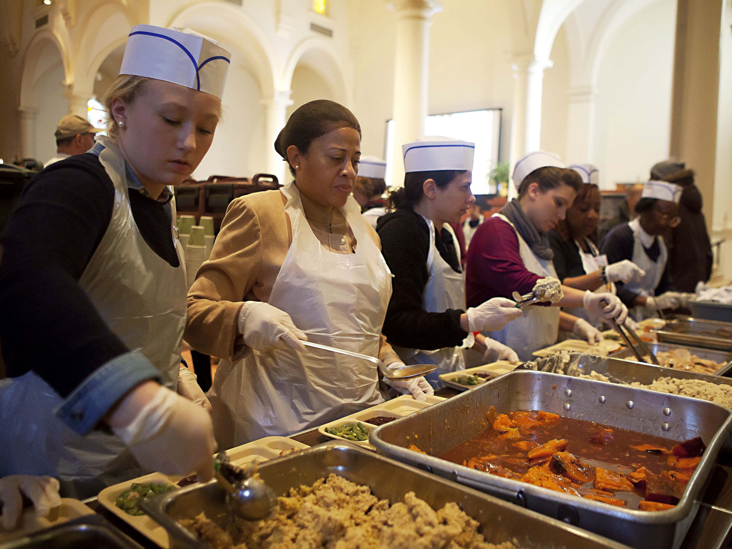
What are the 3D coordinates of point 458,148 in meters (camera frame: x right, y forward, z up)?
(0.42, 2.55, 0.58)

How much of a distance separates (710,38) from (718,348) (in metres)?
4.29

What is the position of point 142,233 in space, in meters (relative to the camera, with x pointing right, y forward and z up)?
(-0.49, 1.23, 0.09)

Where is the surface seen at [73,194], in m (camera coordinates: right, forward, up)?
(-0.51, 0.99, 0.14)

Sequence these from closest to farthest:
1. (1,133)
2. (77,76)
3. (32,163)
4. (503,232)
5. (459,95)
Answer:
(503,232) → (32,163) → (1,133) → (77,76) → (459,95)

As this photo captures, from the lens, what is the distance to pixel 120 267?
1165mm

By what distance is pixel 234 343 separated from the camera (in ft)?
5.43

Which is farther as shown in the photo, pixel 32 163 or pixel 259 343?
pixel 32 163

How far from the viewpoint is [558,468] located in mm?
1280

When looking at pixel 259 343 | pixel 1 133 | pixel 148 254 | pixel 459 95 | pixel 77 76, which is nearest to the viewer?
pixel 148 254

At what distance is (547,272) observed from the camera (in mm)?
3017

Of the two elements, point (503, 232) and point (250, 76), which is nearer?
point (503, 232)

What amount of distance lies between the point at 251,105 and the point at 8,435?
15.7 meters

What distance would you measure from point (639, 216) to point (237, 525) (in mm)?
4382

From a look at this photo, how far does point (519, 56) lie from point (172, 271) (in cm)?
1016

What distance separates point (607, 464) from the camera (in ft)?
4.54

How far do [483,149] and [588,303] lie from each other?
11.2m

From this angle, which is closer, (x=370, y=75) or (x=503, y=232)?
(x=503, y=232)

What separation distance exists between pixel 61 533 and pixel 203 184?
3892 mm

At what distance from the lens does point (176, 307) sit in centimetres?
134

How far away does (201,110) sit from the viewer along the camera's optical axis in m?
1.25

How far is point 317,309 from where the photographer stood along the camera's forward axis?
5.62ft

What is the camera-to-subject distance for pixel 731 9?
9.15 meters
